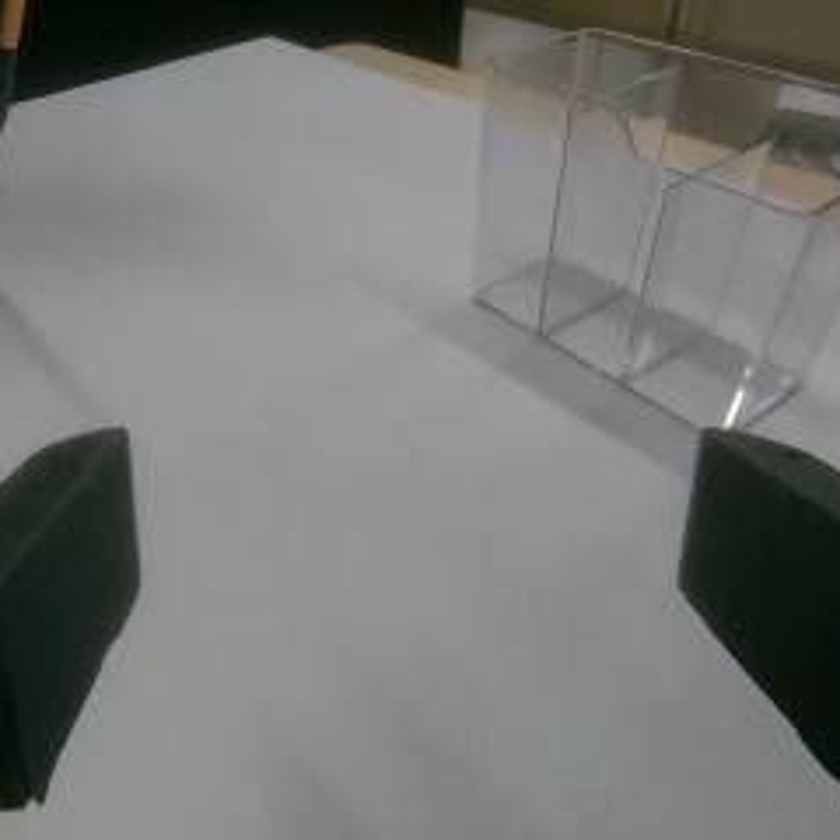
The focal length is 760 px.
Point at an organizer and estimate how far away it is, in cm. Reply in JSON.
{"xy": [603, 201], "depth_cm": 25.8}
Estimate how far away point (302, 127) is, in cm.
50.4
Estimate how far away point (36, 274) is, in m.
0.38
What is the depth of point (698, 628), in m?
0.21
